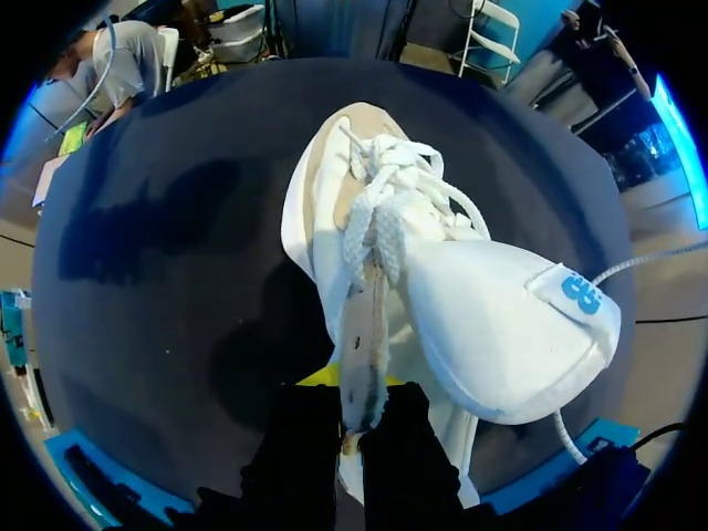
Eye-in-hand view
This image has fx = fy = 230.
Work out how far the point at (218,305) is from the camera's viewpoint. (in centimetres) ~18.5 cm
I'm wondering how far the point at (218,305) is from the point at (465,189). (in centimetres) ~27.0 cm
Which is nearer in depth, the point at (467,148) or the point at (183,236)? the point at (183,236)
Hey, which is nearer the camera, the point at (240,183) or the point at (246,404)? the point at (246,404)
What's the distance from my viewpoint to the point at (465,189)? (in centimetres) ~21.9 cm
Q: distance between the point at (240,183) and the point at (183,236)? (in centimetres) ~8.0 cm
